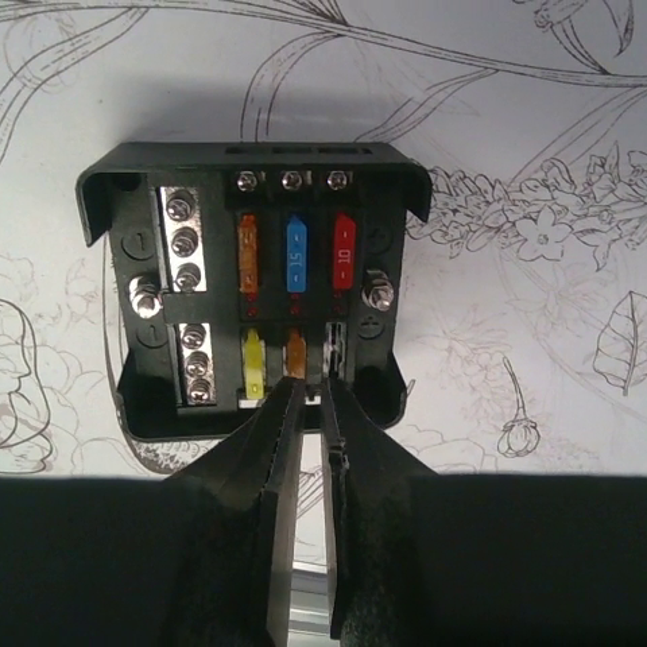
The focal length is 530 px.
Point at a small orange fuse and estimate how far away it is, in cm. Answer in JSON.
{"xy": [248, 235], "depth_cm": 13.9}
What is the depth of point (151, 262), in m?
0.154
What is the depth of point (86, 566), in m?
0.031
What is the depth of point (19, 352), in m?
0.181
